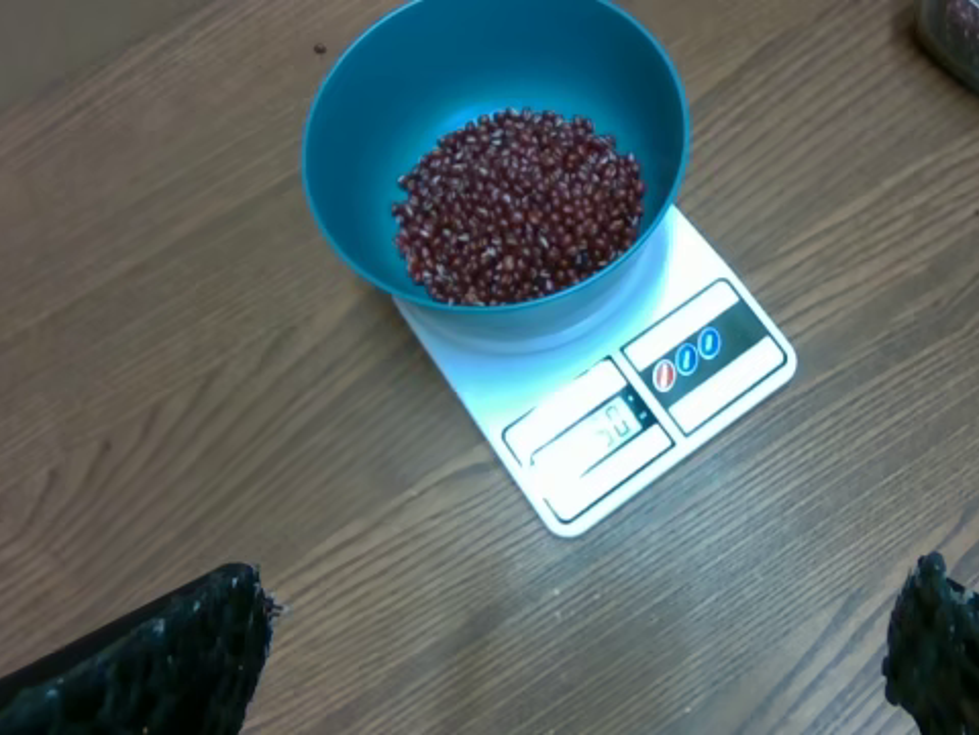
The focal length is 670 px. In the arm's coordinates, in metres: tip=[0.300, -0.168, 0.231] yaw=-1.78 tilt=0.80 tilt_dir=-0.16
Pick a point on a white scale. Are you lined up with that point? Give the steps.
White scale: pixel (598, 401)
Spot straight below the gripper: (610, 603)
Offset right in the picture ≈ -0.006 m
Offset up in the picture ≈ 0.095 m
Picture right, in the arm's axes = (cos(yaw), sin(yaw)) = (cos(-1.78), sin(-1.78)) = (-0.208, -0.978)
Picture up, in the arm's axes = (-sin(yaw), cos(yaw)) = (0.978, -0.208)
Move = offset right * picture right + offset up * picture up = -0.006 * (-0.208, -0.978) + 0.095 * (0.978, -0.208) = (0.094, -0.014) m
New position = tip + move = (0.300, -0.168) + (0.094, -0.014) = (0.394, -0.182) m
Length of the move = sqrt(0.094^2 + (-0.014)^2) = 0.095 m
Lined up (within 0.02 m)? 0.095 >= 0.02, so no
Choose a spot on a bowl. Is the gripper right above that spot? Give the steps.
Bowl: pixel (457, 60)
Spot straight below the gripper: (610, 603)
Offset right in the picture ≈ -0.076 m
Offset up in the picture ≈ 0.258 m
Picture right, in the arm's axes = (cos(yaw), sin(yaw)) = (cos(-1.78), sin(-1.78)) = (-0.208, -0.978)
Picture up, in the arm's axes = (-sin(yaw), cos(yaw)) = (0.978, -0.208)
Move = offset right * picture right + offset up * picture up = -0.076 * (-0.208, -0.978) + 0.258 * (0.978, -0.208) = (0.268, 0.021) m
New position = tip + move = (0.300, -0.168) + (0.268, 0.021) = (0.568, -0.147) m
Length of the move = sqrt(0.268^2 + 0.021^2) = 0.269 m
Lined up (within 0.02 m)? 0.269 >= 0.02, so no
